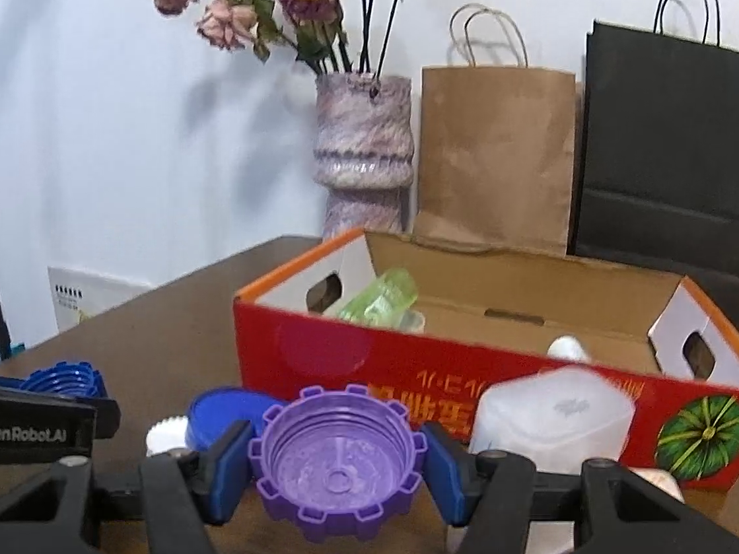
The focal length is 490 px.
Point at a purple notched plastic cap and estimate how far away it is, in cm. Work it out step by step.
Position in the image: (337, 459)
Edges: (252, 466), (423, 461)
Apparent span = √((423 − 252)² + (466 − 461)²) = 171 px
Physical span ≈ 4.5 cm
Depth = focal length × physical span / apparent span = 490 × 4.5 / 171 = 12.9 cm
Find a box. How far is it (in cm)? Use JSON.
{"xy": [492, 307], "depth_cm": 46.1}
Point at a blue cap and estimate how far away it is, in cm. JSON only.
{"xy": [216, 409], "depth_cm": 25.8}
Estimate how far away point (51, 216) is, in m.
1.08
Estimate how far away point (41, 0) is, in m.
0.87
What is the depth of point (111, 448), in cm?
26.4
